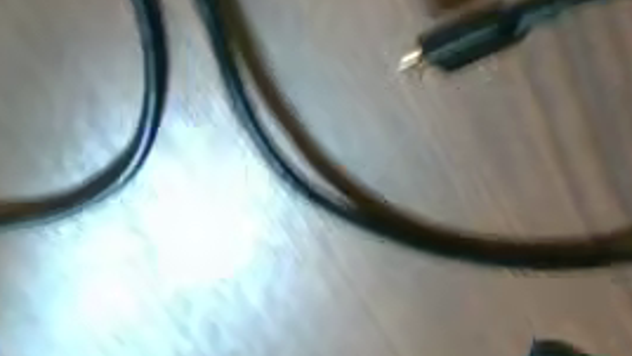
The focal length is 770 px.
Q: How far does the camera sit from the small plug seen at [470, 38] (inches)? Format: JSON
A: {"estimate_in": 8.2}
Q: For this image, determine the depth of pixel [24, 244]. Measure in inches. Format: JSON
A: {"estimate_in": 9.9}
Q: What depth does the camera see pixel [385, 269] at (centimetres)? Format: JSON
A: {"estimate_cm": 25.8}
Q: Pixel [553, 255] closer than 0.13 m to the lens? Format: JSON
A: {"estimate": false}
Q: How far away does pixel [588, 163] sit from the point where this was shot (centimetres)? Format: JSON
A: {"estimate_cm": 23.4}
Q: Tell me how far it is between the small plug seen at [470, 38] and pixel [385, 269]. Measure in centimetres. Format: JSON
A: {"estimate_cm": 8.4}
